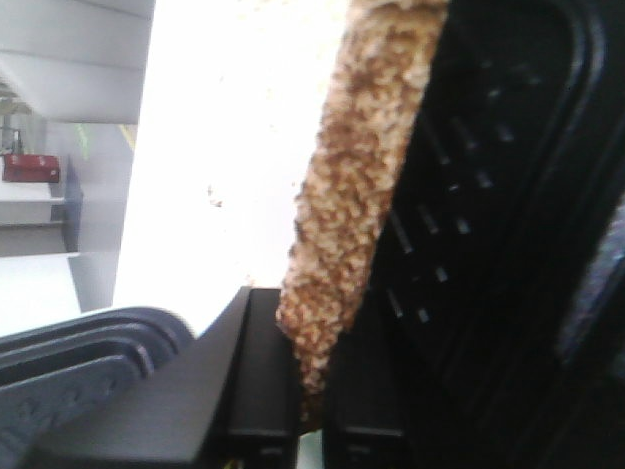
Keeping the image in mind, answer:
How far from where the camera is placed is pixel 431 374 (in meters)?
0.087

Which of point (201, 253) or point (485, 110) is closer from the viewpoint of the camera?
point (485, 110)

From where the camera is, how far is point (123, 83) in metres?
1.130

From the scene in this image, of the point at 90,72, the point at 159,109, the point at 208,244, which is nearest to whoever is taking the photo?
the point at 208,244

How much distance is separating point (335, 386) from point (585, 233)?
56 millimetres

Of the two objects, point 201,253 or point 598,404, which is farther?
point 201,253

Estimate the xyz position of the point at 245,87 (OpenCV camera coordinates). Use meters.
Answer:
(-0.030, -0.066, 0.219)

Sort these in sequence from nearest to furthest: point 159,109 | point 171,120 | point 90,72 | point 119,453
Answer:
1. point 119,453
2. point 171,120
3. point 159,109
4. point 90,72

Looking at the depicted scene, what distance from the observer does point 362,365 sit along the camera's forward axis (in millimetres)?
86

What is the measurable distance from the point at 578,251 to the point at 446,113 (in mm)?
46

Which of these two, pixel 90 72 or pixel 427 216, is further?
pixel 90 72

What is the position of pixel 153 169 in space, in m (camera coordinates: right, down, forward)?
(-0.160, -0.066, 0.493)

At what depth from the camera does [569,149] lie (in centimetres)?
9.6

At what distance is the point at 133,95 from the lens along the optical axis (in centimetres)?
113.5

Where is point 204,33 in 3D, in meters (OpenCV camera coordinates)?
(-0.085, -0.158, 0.381)

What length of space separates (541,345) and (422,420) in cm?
4.3

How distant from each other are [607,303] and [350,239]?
0.166 feet

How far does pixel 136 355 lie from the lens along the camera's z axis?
0.593ft

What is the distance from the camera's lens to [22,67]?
104.3cm

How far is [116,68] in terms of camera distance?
1.132 meters

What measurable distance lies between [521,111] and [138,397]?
9.1 cm

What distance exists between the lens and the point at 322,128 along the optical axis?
0.082 metres

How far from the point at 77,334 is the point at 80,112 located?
103.1 cm
